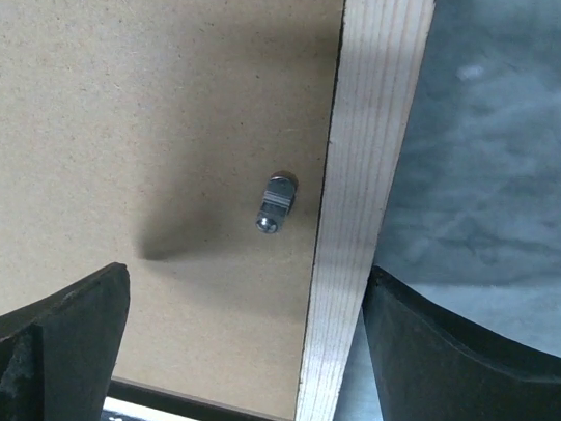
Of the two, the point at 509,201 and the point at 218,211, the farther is the point at 218,211.
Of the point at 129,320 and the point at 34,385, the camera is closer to the point at 34,385.
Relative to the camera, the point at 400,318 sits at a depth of 10.5 cm.
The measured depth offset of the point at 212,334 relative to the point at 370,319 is 5.8 cm.
